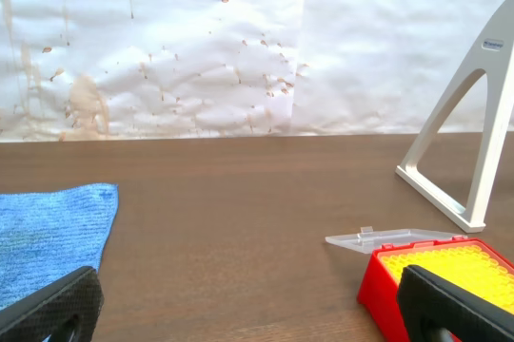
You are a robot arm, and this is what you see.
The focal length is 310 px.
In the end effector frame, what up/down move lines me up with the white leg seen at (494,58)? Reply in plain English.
0.033 m up.
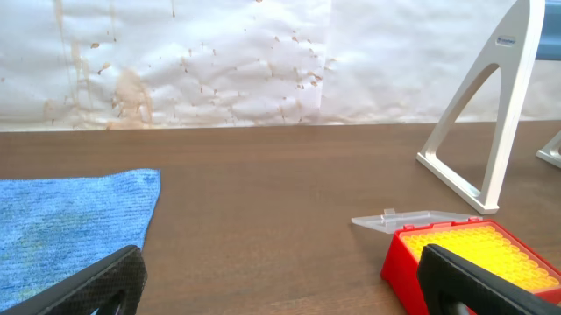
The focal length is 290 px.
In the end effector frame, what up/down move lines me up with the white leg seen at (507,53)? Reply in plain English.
0.033 m up.
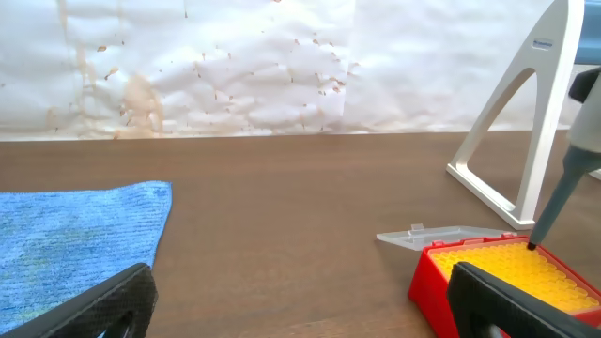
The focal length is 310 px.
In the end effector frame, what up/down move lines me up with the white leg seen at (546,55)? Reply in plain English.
0.036 m up.
